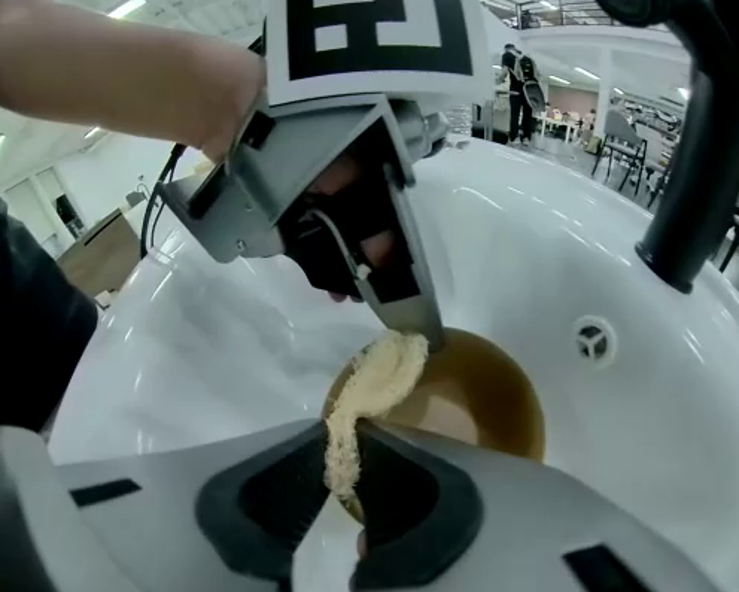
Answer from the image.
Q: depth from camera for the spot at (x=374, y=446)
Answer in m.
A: approximately 0.08 m
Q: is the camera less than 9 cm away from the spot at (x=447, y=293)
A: nope
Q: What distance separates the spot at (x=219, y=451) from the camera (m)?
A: approximately 0.06 m
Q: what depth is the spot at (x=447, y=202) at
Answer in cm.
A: approximately 19 cm
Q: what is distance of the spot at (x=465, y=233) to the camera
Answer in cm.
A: approximately 18 cm
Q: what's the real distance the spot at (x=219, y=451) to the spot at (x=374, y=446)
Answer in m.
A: approximately 0.06 m
